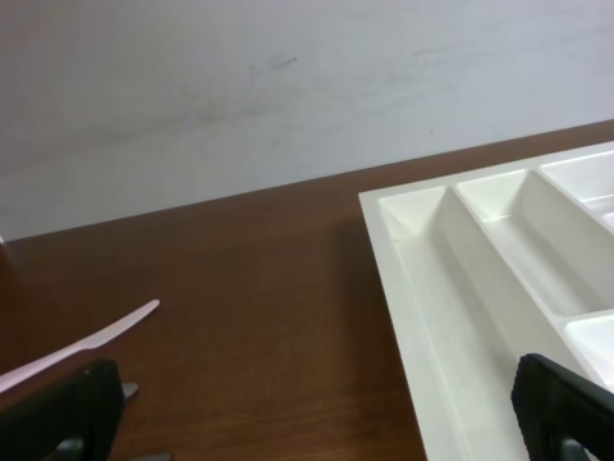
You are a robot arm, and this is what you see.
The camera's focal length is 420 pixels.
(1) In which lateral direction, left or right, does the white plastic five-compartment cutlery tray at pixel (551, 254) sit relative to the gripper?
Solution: Right.
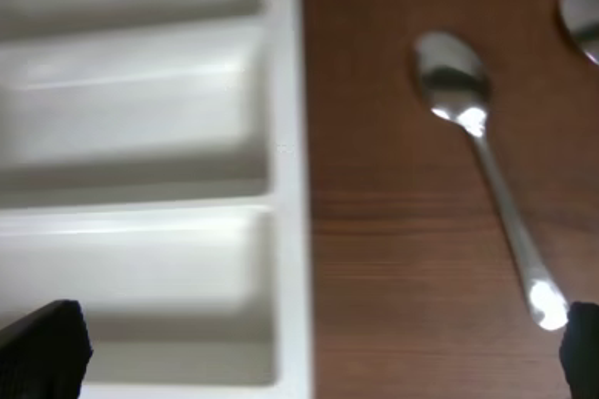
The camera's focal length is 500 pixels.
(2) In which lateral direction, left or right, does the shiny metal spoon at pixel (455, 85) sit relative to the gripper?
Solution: Right.
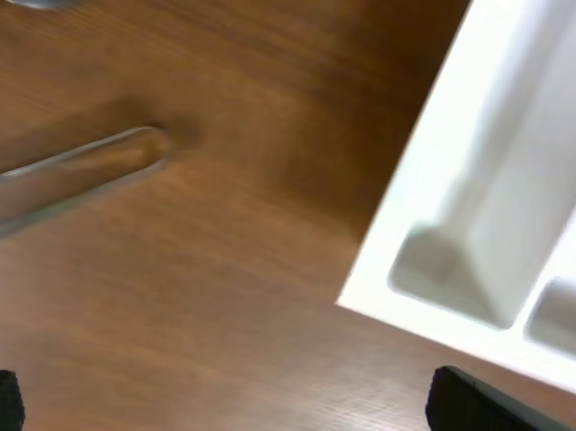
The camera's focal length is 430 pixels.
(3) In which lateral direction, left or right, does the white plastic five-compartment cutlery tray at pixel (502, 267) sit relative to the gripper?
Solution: Right.
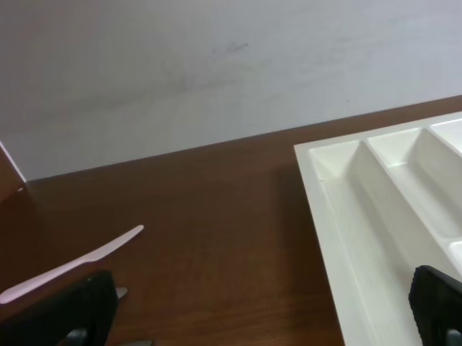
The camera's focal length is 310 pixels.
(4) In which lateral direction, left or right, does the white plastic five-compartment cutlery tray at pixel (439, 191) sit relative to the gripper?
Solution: Right.
